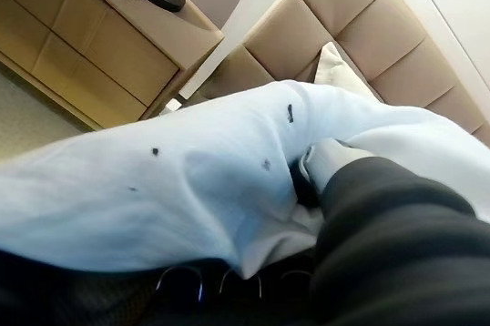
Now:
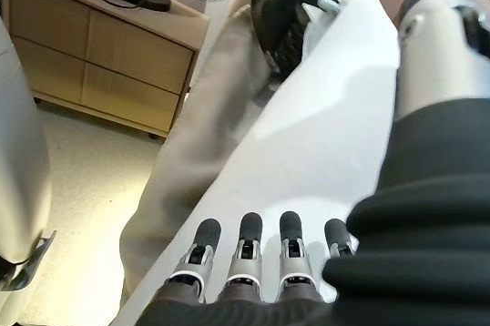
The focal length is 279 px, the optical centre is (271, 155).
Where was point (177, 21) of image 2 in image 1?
[178, 27]
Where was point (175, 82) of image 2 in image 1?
[147, 92]
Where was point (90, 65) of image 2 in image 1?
[55, 37]
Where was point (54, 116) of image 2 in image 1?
out of view
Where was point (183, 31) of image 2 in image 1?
[180, 40]
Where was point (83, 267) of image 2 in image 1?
out of view
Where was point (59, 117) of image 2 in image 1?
[1, 79]
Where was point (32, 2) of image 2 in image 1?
out of view
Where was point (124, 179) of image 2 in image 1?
hidden
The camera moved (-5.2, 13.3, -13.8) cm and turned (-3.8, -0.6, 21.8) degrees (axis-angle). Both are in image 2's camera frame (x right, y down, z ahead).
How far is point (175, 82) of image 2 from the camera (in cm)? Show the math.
Same point in image 1: (147, 92)
Lens distortion: small
Corrected for the turn = (147, 92) rotated by (3.8, 0.6, -21.8) degrees = (131, 124)
Parallax in x = 131 - 175 = -44 px
Pixels from centre = 131 - 271 = -140 px
Depth = (focal length · move right - pixels from centre · move ahead) / parallax = (279 · (-5.2) - (-140) · (-13.8)) / (-44) = (-1450.8 - 1932) / (-44) = -3382.8 / (-44) = 76.9 cm
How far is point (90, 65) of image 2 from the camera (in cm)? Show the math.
Same point in image 1: (55, 37)
Lens distortion: small
Corrected for the turn = (55, 37) rotated by (3.8, 0.6, -21.8) degrees = (23, 107)
Parallax in x = 23 - 90 = -67 px
Pixels from centre = 23 - 271 = -248 px
Depth = (focal length · move right - pixels from centre · move ahead) / parallax = (279 · (-5.2) - (-248) · (-13.8)) / (-67) = (-1450.8 - 3422.4) / (-67) = -4873.2 / (-67) = 72.7 cm
